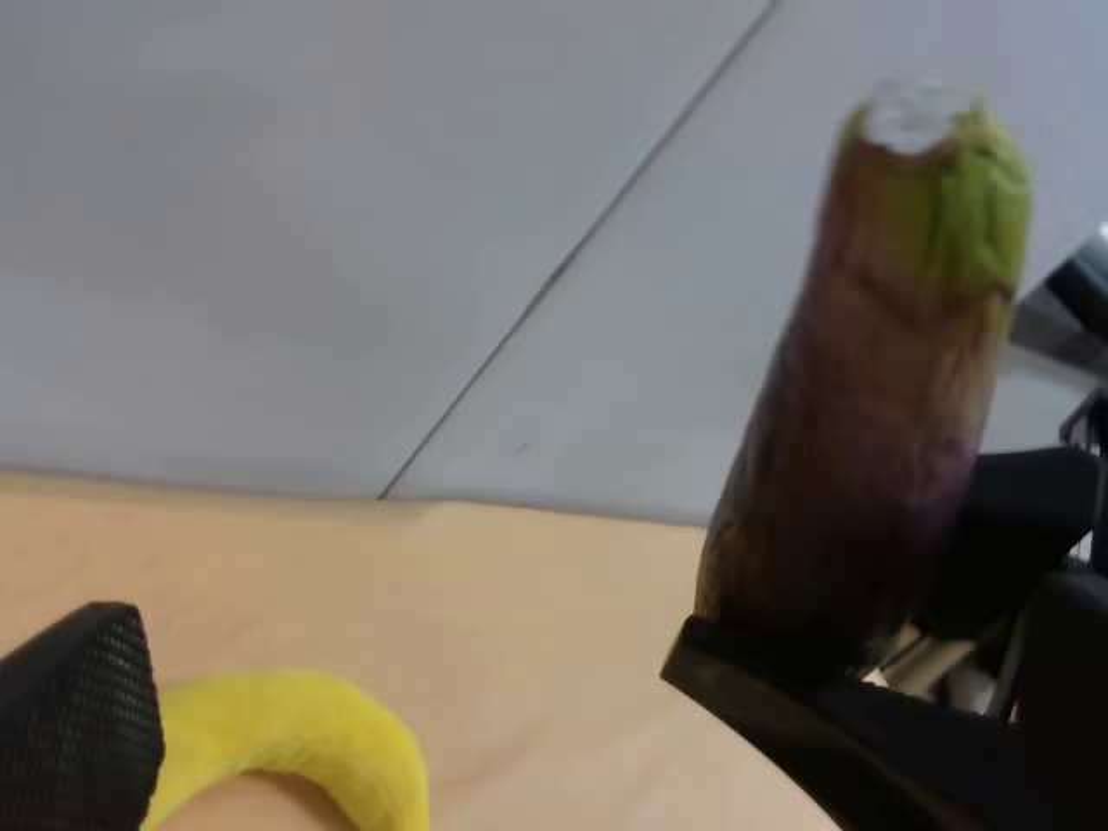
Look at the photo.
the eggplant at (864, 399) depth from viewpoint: 16.1 cm
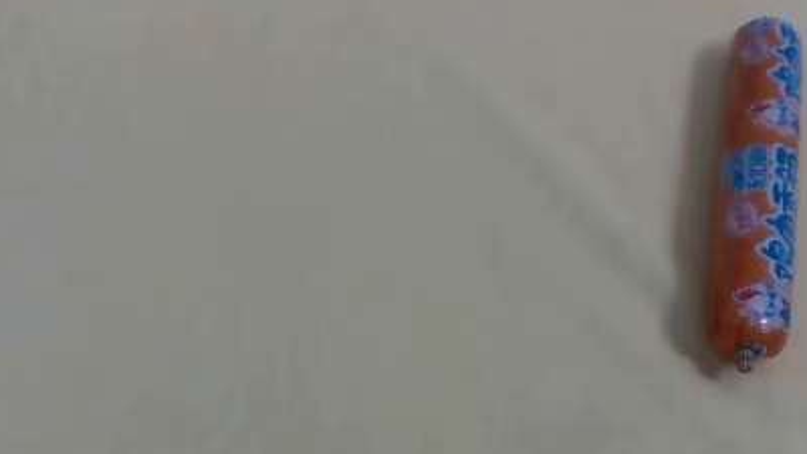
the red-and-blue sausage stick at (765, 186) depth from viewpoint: 43.6 cm
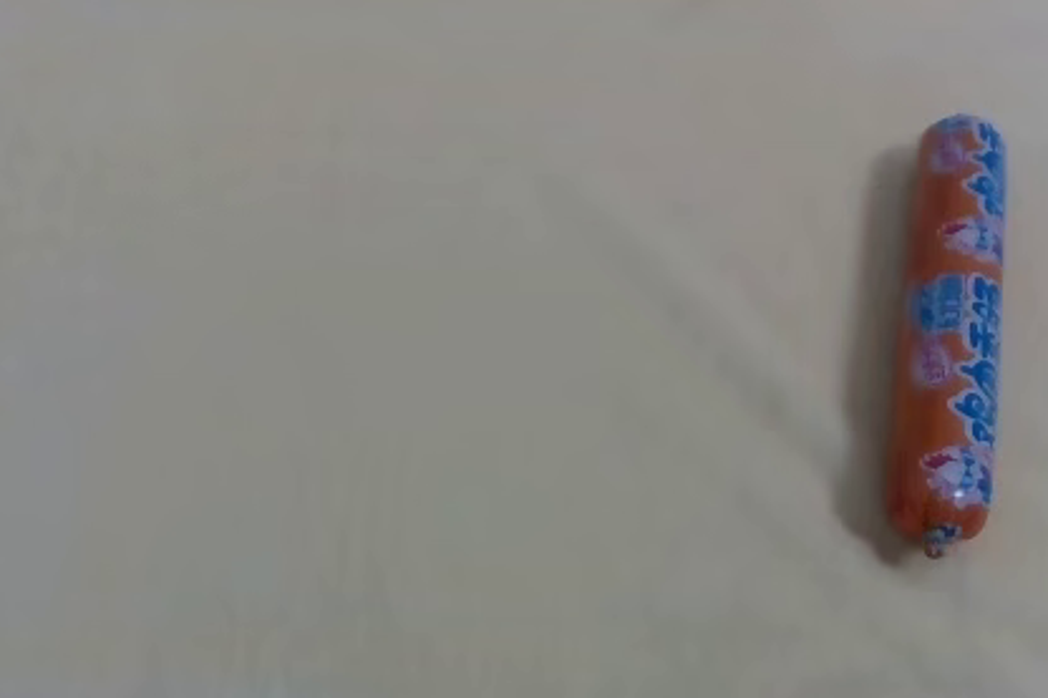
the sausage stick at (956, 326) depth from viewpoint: 43.6 cm
